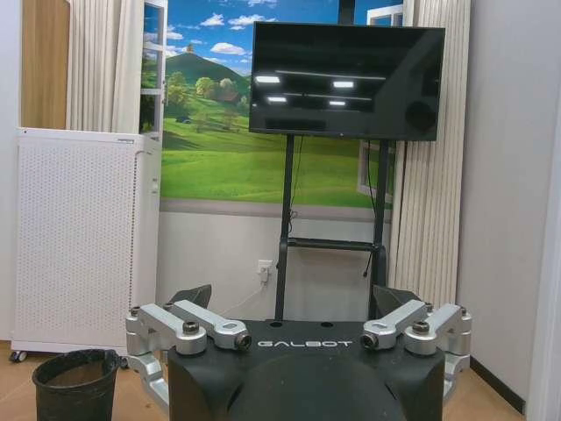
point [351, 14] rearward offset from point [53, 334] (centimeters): 39
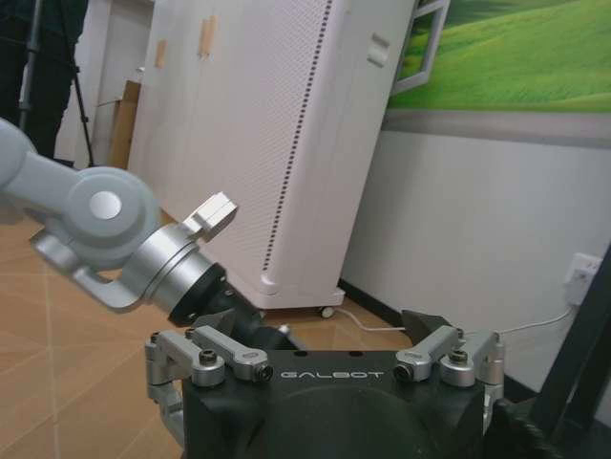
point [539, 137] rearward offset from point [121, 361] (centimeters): 23
